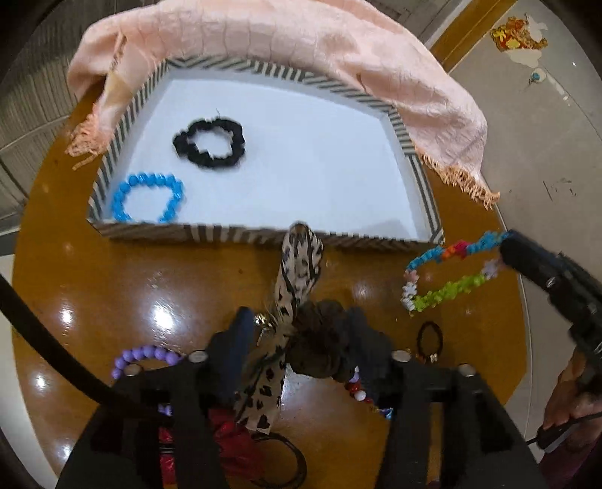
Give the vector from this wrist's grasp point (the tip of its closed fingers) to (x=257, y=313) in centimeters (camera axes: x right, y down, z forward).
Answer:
(-3.3, 1.1, 3.7)

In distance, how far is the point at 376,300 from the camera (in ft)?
0.68

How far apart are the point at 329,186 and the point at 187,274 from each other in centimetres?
15.7

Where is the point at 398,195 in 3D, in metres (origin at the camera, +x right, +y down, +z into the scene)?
(0.121, -0.072, 0.266)

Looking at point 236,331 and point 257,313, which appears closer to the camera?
point 236,331

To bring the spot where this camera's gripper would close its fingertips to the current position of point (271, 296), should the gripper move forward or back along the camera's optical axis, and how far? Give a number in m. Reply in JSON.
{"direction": "forward", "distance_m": 0.045}

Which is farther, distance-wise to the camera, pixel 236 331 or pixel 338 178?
pixel 338 178

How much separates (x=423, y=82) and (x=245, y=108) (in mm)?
266

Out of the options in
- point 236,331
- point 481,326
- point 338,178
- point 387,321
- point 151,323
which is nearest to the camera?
point 236,331

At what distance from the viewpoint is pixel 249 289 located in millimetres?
171

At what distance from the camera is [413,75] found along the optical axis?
0.24m

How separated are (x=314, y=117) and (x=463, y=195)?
1.057 ft

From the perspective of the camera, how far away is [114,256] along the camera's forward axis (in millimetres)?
139

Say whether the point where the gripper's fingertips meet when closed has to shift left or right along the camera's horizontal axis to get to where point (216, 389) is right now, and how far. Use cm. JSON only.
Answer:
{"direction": "left", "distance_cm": 2.7}

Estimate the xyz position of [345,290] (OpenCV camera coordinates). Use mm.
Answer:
(39, 33, 200)

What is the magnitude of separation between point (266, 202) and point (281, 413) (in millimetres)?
176

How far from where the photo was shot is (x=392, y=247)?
21.6 centimetres

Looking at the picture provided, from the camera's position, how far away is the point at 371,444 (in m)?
0.15

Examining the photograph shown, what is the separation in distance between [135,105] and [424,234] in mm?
345

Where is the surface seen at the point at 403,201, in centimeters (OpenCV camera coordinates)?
(12.8, -6.4, 26.6)

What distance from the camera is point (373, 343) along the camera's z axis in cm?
8.1

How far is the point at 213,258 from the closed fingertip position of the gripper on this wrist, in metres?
0.08

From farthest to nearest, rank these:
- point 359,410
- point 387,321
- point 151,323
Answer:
point 387,321 → point 359,410 → point 151,323

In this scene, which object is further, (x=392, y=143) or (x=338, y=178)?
(x=392, y=143)

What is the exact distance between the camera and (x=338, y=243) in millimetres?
194

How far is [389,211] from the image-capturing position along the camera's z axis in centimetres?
25.0

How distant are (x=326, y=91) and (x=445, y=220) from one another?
0.838 feet
